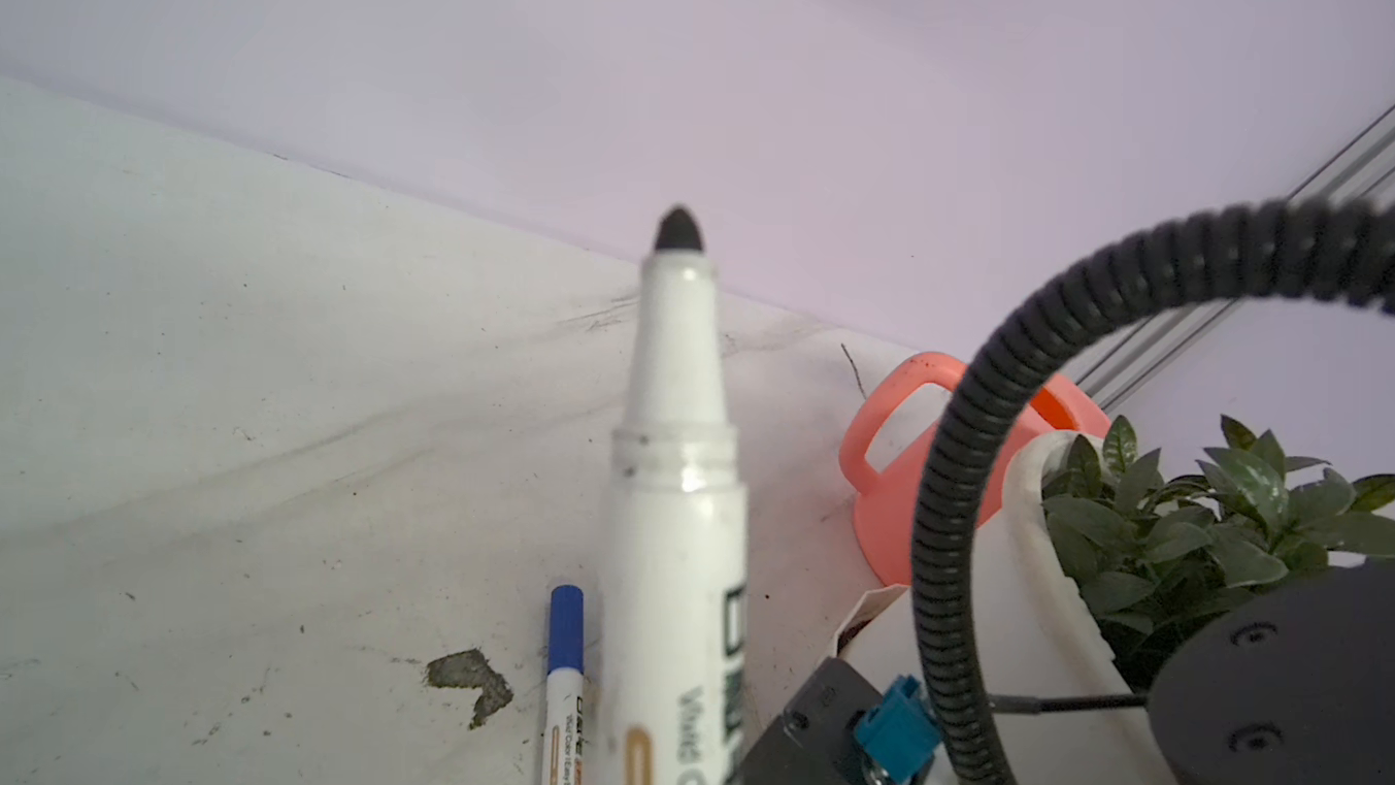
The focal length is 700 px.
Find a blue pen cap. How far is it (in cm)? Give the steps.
Position in the image: (565, 602)
Edge pixels: (566, 585), (566, 667)
Size in the image = 667 − 585 = 82 px
Actual size ≈ 3.2 cm
Depth = focal length × actual size ÷ size in the image = 700 × 3.2 ÷ 82 = 27.3 cm
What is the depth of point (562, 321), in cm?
40.0
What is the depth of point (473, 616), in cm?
27.2
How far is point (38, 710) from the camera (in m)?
0.195
